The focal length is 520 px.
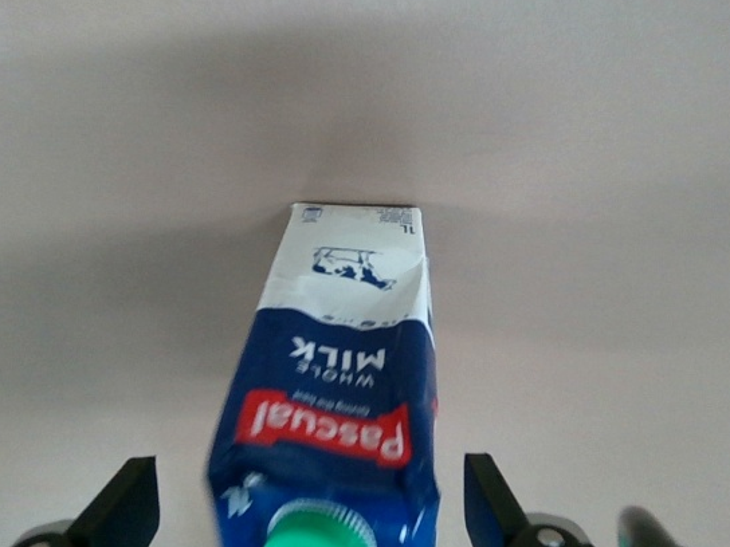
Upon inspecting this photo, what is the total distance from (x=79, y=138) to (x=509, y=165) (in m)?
0.248

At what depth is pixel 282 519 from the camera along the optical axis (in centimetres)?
14.8

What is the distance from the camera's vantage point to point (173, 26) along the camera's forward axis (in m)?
0.265

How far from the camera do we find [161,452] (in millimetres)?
415

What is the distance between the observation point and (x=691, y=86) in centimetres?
27.8

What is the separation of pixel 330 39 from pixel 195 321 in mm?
202

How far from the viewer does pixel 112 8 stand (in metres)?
0.261

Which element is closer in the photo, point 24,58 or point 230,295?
point 24,58

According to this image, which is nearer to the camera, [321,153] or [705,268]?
[321,153]

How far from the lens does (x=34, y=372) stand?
37.7cm

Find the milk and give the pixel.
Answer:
(342, 394)

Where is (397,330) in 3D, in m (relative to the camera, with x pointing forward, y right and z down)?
(0.212, 0.013, 0.023)

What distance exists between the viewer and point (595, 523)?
44.9cm

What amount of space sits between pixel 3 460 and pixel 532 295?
0.445m

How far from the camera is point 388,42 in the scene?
0.881 ft

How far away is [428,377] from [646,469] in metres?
0.319

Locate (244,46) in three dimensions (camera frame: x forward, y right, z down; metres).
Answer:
(0.269, -0.063, -0.119)

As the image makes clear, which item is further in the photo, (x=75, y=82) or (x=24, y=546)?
(x=75, y=82)
